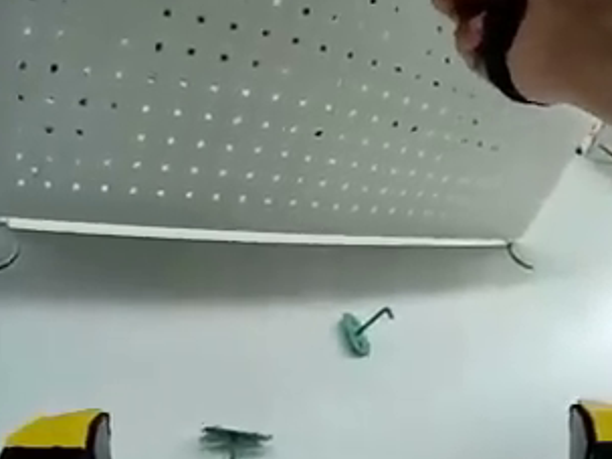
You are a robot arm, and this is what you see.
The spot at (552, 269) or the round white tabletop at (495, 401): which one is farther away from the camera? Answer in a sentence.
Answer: Of the spot at (552, 269) and the round white tabletop at (495, 401), the more remote from the camera is the spot at (552, 269).
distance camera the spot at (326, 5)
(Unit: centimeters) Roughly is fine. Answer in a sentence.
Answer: Measured from the camera, the spot at (326, 5) is 30 centimeters away.
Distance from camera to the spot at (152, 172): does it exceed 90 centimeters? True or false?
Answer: False
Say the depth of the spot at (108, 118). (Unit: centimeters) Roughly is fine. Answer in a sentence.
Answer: The spot at (108, 118) lies at roughly 30 centimeters from the camera.
